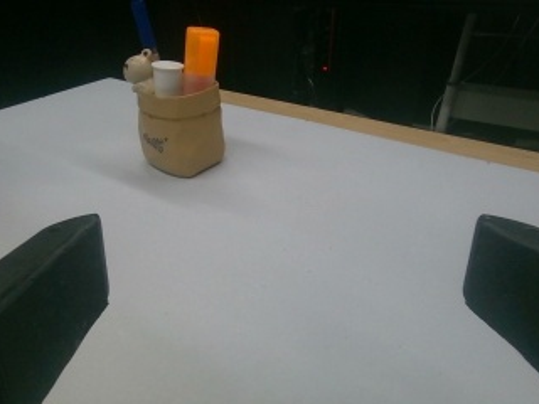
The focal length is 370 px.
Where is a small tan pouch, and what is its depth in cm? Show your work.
Position in the image: (181, 130)
Edge pixels: (141, 137), (221, 127)
Apparent size = √((221 − 141)² + (137 − 127)²) = 81 px
Physical size ≈ 7.5 cm
Distance from the camera = focal length × physical size / apparent size = 370 × 7.5 / 81 = 34.3 cm
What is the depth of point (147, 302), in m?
0.219
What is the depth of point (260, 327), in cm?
20.2
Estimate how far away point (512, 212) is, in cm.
28.2
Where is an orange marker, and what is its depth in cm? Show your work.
Position in the image: (202, 37)
Edge pixels: (199, 89), (203, 27)
Apparent size = √((203 − 199)² + (89 − 27)²) = 62 px
Physical size ≈ 4.9 cm
Distance from the camera = focal length × physical size / apparent size = 370 × 4.9 / 62 = 29.2 cm
